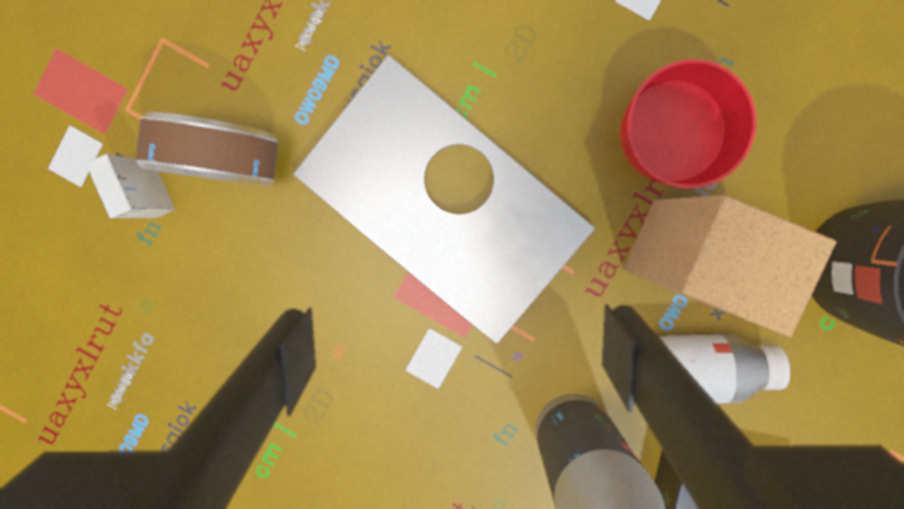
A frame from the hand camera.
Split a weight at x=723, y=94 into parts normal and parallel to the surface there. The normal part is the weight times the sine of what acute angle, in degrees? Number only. 7
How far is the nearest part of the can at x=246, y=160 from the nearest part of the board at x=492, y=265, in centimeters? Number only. 1.4
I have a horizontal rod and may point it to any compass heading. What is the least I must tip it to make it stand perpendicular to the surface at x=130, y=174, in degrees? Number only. 0
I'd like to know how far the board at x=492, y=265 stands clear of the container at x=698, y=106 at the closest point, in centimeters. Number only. 4.9
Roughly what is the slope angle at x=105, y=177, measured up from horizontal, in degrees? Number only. 1
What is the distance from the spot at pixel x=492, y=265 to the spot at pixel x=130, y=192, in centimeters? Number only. 24.7
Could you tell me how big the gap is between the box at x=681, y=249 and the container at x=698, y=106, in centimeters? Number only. 0.9
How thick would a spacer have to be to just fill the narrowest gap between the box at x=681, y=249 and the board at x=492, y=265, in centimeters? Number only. 3.2
